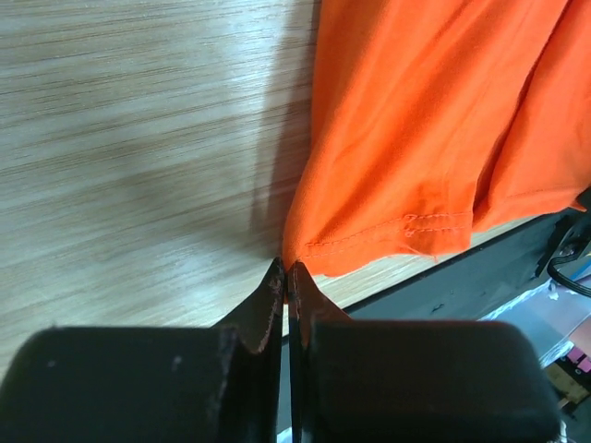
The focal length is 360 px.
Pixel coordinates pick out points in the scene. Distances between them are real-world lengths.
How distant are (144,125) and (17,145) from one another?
0.094 feet

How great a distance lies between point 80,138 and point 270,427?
0.081 m

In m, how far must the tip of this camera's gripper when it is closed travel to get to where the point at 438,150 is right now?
0.080

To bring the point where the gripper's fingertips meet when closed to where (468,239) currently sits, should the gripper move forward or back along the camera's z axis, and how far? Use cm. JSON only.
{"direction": "forward", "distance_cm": 3.2}

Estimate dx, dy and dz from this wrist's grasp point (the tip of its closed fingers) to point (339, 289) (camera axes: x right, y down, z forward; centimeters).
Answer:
(2.6, 1.7, 4.2)

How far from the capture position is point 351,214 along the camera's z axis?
14.7 centimetres

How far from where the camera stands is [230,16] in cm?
8.9

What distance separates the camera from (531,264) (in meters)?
0.312

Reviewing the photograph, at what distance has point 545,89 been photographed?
0.162m

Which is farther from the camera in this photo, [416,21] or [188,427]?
[416,21]

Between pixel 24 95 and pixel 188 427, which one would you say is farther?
pixel 24 95

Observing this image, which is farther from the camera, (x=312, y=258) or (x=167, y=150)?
(x=312, y=258)

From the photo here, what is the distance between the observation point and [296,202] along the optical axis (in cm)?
13.3

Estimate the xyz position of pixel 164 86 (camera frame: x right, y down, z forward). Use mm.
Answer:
(-33, -35, 92)

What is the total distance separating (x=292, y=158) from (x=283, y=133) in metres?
0.011

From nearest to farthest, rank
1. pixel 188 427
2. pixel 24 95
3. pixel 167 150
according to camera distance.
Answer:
pixel 188 427 → pixel 24 95 → pixel 167 150

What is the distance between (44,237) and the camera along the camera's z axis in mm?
100

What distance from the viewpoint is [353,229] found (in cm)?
15.3

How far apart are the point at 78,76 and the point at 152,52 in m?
0.017

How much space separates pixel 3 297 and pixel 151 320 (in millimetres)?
48

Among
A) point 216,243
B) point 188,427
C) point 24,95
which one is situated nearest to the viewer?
point 188,427

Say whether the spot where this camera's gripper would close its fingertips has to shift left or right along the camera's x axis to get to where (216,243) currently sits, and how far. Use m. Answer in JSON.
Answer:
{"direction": "left", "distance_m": 0.025}

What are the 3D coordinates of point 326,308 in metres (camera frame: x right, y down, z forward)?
(0.008, 0.022, 0.093)

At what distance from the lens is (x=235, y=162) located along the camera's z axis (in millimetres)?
115

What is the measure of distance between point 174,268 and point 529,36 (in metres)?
0.164

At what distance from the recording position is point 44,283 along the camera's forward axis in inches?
4.26

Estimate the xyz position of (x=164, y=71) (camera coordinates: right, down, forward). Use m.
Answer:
(-0.033, -0.038, 0.090)
